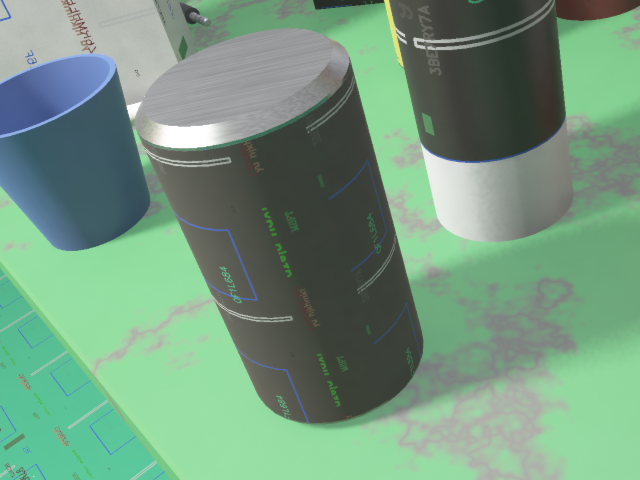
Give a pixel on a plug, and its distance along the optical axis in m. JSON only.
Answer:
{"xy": [194, 15], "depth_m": 0.639}

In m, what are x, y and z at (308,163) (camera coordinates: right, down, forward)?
(-0.003, -0.021, 0.219)

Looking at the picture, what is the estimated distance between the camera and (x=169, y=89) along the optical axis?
0.237 m

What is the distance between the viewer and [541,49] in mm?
291

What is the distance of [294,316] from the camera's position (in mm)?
245

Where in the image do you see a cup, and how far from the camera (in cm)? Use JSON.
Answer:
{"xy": [71, 151], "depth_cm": 37.8}

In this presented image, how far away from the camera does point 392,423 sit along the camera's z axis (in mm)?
273

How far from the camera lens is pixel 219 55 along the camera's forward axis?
248 millimetres

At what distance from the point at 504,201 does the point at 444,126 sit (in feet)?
0.132

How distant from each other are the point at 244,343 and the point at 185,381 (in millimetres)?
64

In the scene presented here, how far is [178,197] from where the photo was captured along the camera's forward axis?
230 millimetres

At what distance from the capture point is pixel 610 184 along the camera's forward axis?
1.131 ft

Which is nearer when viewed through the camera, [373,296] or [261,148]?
[261,148]

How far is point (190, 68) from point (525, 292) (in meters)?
0.152

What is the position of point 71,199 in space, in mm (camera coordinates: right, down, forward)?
(-122, -20, 394)

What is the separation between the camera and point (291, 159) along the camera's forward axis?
215 millimetres

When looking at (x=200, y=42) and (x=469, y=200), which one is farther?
(x=200, y=42)

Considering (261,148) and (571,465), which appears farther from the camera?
(571,465)

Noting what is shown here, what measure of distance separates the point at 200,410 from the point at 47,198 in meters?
0.151
